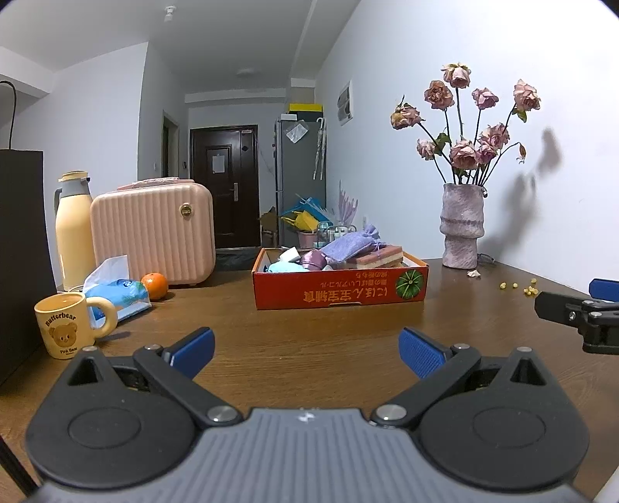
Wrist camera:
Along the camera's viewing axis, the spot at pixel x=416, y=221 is 139.9 centimeters out.
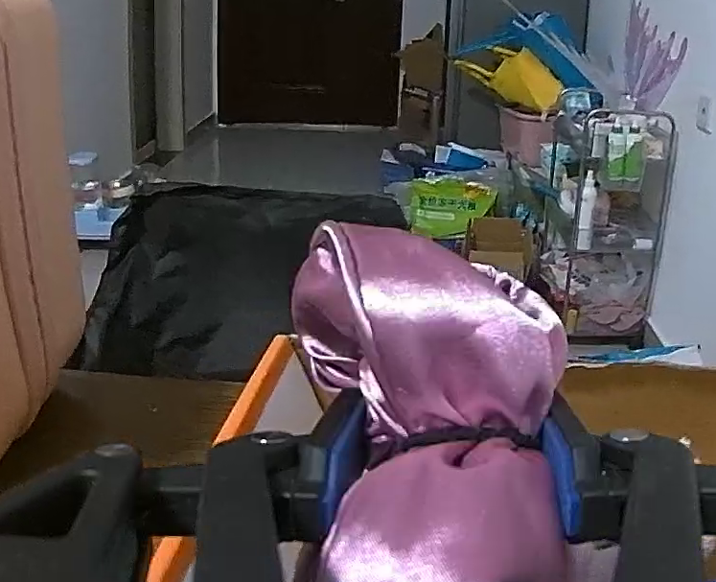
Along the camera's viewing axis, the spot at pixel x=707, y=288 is 152.9 centimeters out.
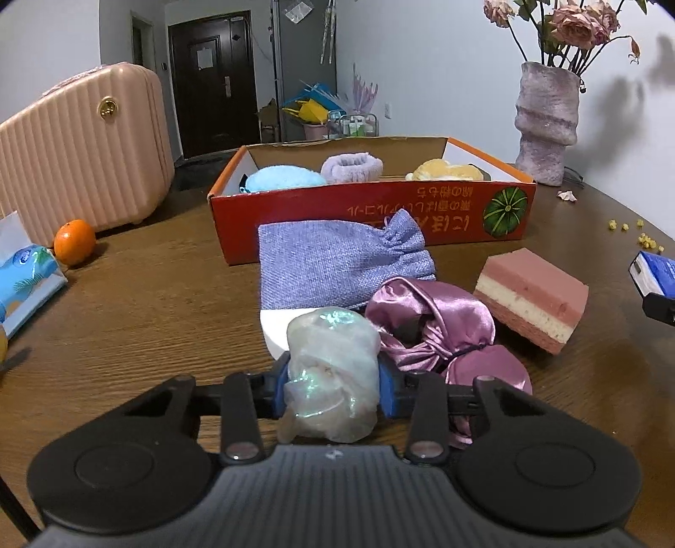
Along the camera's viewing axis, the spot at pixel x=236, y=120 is 400.1 centimeters out.
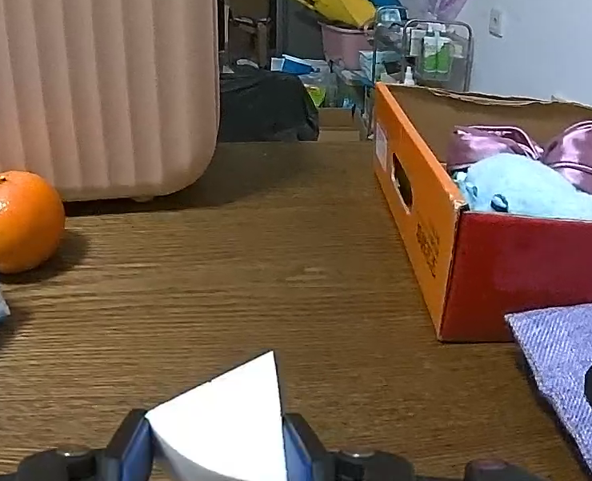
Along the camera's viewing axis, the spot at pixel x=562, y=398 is 22.6 centimeters out.
